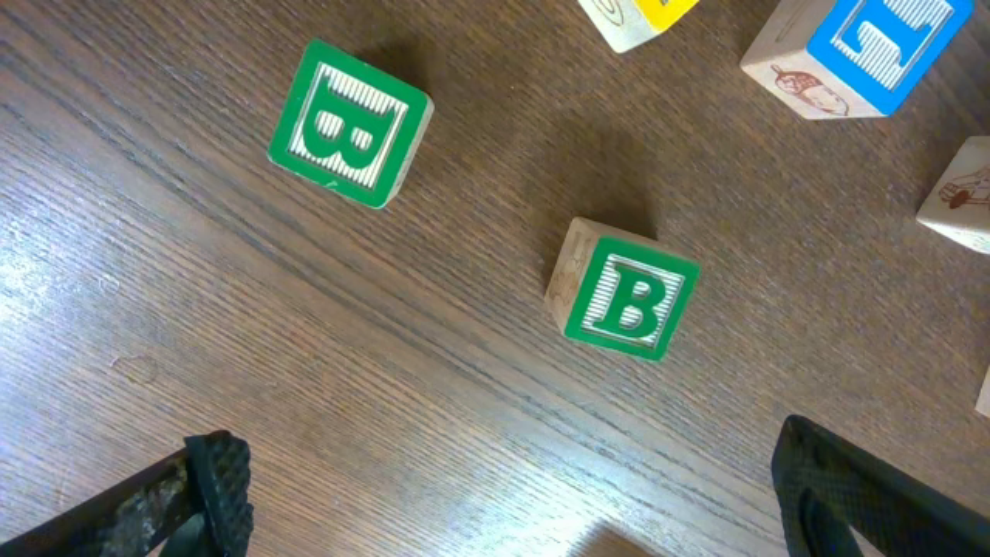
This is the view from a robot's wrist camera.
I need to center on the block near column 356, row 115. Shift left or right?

left

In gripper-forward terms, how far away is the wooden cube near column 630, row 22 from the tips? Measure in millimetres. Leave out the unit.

72

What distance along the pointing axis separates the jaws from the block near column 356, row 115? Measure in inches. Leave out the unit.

2.1

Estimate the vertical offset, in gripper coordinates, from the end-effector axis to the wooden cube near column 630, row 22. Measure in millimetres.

75 up

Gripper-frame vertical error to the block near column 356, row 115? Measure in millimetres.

55 up

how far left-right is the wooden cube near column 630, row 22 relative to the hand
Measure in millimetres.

35 to the right

